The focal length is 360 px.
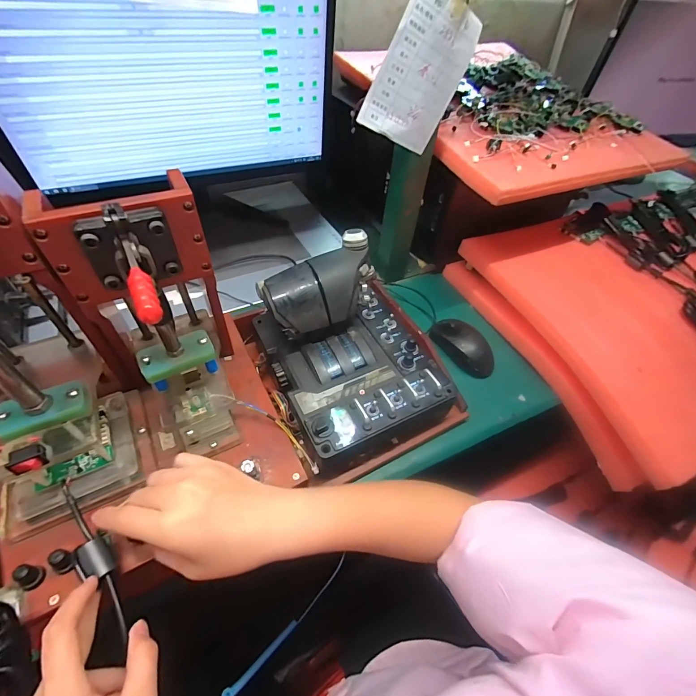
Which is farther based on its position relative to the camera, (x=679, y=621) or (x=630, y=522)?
(x=630, y=522)

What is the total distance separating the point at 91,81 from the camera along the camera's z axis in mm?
494

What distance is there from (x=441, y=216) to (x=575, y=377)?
31.3cm

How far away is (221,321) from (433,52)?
1.251 feet

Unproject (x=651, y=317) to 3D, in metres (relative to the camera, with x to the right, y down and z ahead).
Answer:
(0.439, -0.044, 0.516)

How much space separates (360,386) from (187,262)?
226 millimetres

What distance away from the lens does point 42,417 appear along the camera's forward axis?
11.16 inches

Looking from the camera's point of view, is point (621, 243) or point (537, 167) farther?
point (621, 243)

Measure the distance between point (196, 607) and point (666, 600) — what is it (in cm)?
65.3

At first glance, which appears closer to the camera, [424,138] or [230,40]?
[424,138]

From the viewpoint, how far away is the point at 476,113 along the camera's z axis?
544mm

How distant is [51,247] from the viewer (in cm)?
24.8

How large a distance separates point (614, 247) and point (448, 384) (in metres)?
0.431

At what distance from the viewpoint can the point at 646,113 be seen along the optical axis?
0.818 metres

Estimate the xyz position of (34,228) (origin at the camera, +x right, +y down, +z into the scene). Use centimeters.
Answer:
(-20.7, -7.9, 23.5)

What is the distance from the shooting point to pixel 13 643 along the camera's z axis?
0.237 metres

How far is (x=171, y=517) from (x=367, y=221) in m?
0.698

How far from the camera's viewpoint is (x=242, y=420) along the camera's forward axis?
37.4cm

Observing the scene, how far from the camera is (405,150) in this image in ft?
1.580

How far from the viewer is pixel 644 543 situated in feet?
1.972

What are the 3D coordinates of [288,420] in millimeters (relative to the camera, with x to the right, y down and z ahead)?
(-69, 84, 412)

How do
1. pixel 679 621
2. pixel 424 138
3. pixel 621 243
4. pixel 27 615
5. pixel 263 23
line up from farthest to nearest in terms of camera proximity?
pixel 621 243, pixel 263 23, pixel 424 138, pixel 27 615, pixel 679 621

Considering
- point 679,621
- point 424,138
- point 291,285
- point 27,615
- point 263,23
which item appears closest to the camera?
point 679,621
